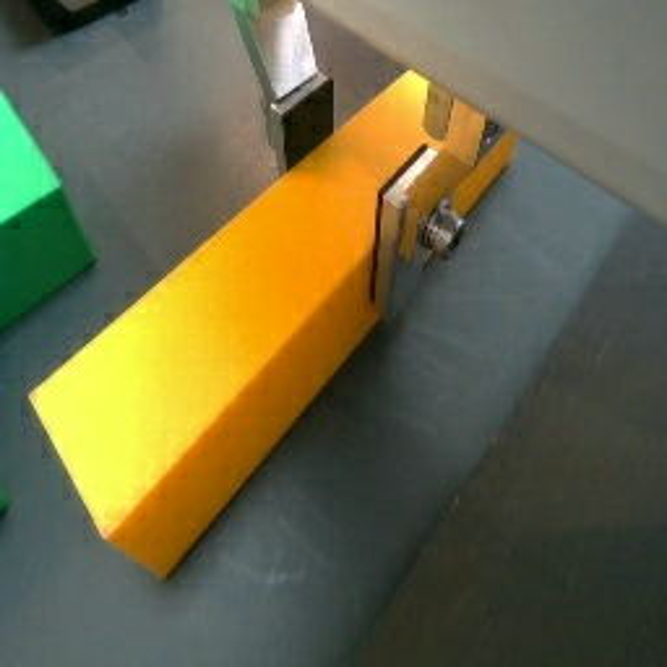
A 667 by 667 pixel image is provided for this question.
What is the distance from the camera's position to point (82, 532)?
12.1cm

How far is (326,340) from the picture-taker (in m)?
0.123

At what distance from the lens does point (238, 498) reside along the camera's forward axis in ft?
0.417

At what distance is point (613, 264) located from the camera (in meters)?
0.158

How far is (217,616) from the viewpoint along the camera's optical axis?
11.4 cm

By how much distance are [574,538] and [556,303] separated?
90 mm

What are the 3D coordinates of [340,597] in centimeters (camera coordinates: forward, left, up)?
(11.7, -0.4, -5.7)

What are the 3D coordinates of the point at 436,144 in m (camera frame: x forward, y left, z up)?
(0.139, -0.038, 0.049)

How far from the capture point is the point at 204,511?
0.114 meters

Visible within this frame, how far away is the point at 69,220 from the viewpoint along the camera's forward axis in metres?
0.147

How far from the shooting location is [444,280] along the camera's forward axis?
16.7 cm

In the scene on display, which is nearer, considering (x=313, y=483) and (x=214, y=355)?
(x=214, y=355)

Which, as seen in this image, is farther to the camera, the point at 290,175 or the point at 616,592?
the point at 290,175

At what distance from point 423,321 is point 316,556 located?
0.076 m

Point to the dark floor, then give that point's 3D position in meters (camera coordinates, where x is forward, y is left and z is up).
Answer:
(522,444), at (0.121, -0.059, -0.025)

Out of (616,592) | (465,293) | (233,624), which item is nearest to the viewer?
(616,592)

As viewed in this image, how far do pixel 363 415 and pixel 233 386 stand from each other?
0.180 feet

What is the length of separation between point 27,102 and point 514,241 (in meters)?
0.240
